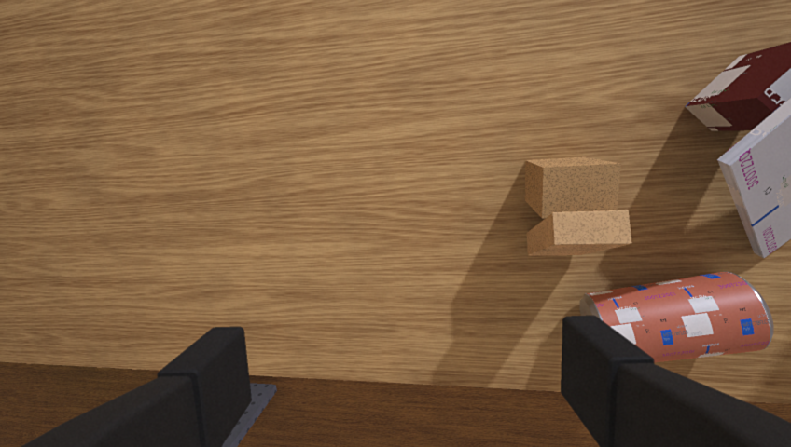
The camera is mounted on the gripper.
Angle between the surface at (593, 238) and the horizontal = 22°
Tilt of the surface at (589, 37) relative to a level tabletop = 0°
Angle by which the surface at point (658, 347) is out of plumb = 84°
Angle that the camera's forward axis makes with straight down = 17°
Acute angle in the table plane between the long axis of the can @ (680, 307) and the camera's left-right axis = 16°
